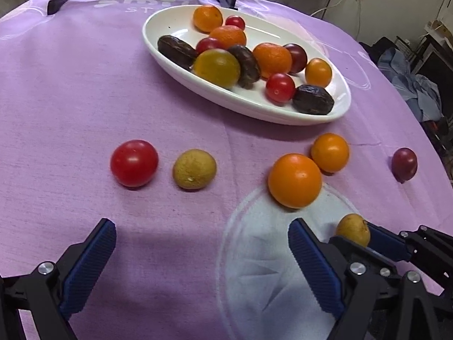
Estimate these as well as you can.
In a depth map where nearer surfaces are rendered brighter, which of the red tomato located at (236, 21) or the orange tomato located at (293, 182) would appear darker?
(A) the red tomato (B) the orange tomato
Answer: A
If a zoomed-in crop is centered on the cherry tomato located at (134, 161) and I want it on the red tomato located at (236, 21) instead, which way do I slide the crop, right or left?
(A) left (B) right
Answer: B
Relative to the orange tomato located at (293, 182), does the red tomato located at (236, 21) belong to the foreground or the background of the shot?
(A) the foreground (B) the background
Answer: B
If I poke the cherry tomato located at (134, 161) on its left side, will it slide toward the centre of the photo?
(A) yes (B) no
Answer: A
